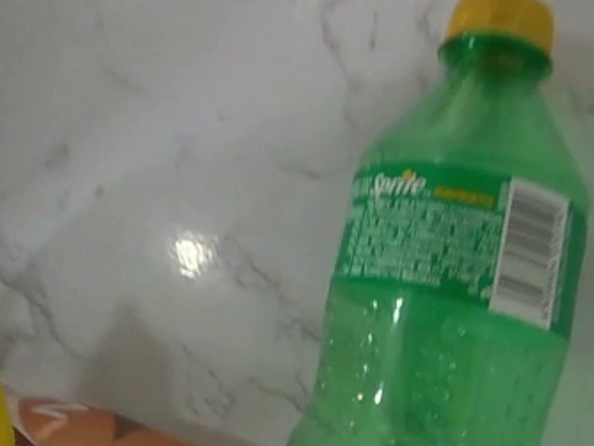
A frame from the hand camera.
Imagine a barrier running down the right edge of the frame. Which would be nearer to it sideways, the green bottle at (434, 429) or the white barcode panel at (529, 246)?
The white barcode panel

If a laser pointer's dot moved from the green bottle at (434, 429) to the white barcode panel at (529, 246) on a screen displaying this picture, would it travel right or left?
Right

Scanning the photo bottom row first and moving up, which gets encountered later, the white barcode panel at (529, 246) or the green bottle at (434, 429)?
The white barcode panel

